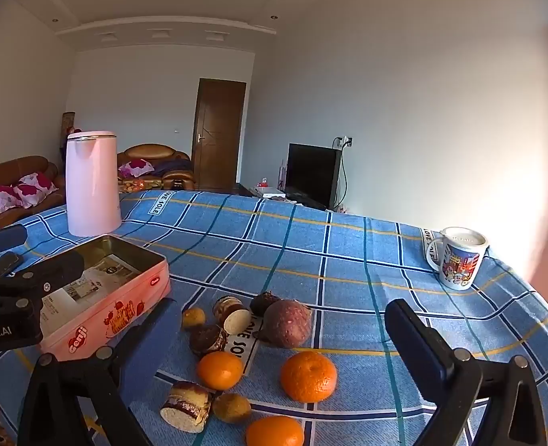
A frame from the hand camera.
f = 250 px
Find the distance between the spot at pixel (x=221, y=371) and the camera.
16.5 centimeters.

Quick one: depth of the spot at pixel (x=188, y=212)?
52.1 centimeters.

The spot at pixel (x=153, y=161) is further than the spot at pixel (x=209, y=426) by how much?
326.1 centimeters.

